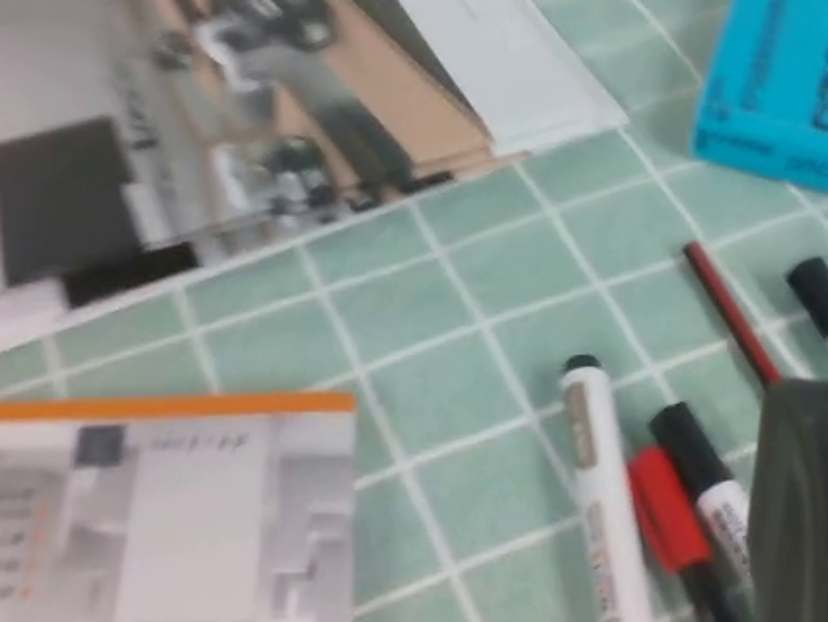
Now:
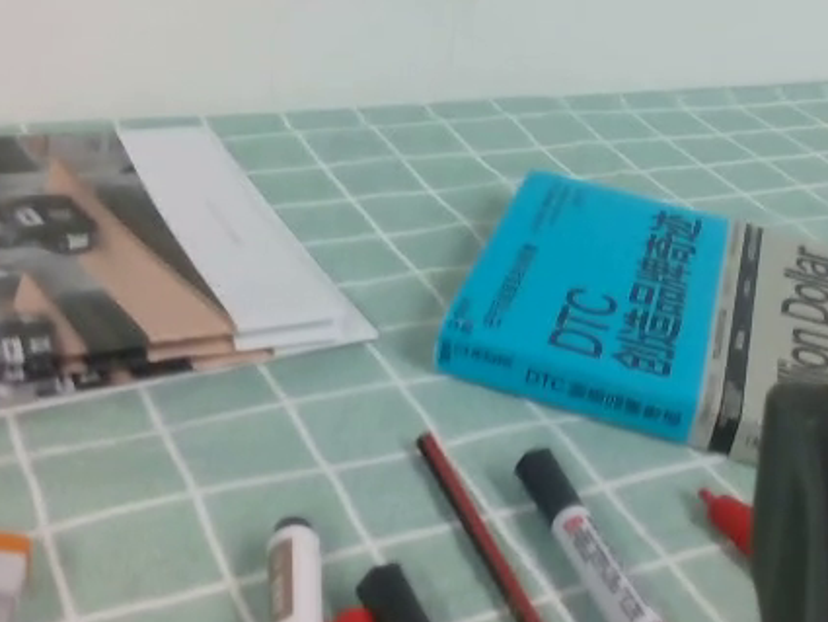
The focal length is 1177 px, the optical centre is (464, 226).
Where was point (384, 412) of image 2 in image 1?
[646, 212]
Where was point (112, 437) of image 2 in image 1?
[394, 260]
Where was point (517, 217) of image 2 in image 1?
out of view
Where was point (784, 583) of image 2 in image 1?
on the gripper
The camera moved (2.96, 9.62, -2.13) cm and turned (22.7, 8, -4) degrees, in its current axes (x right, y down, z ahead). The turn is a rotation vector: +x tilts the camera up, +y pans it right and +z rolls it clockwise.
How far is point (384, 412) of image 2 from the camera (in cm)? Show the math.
Same point in image 1: (646, 212)
Lens distortion: small
With the camera's turn undone = (646, 212) rotated by (-22.7, -8, 4) degrees = (469, 708)
Parallax in y = 708 - 412 = 296 px
Pixels from centre = 708 - 226 = 482 px
Depth = (focal length * move down - pixels from centre * move ahead) / parallax = (1177 * 9.62 - 482 * (-2.13)) / 296 = (11322.74 - (-1026.66)) / 296 = 12349.4 / 296 = 41.7 cm
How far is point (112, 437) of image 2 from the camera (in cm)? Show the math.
Same point in image 1: (394, 260)
Lens distortion: small
With the camera's turn undone = (394, 260) rotated by (-22.7, -8, 4) degrees = (189, 753)
Parallax in y = 753 - 437 = 316 px
Pixels from centre = 753 - 226 = 527 px
Depth = (focal length * move down - pixels from centre * move ahead) / parallax = (1177 * 9.62 - 527 * (-2.13)) / 316 = (11322.74 - (-1122.51)) / 316 = 12445.25 / 316 = 39.4 cm
